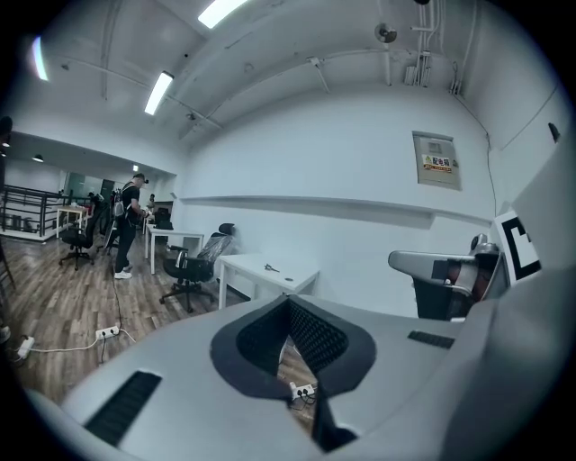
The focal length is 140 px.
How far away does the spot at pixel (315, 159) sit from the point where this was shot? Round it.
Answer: Its depth is about 1.3 m.
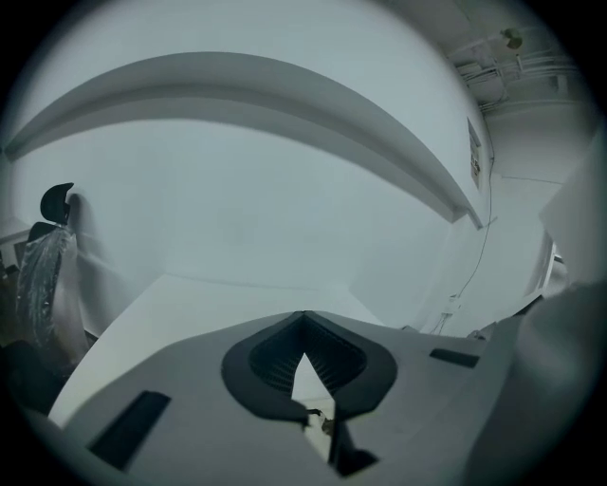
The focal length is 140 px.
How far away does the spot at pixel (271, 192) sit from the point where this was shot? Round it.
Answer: Its depth is about 0.5 m.
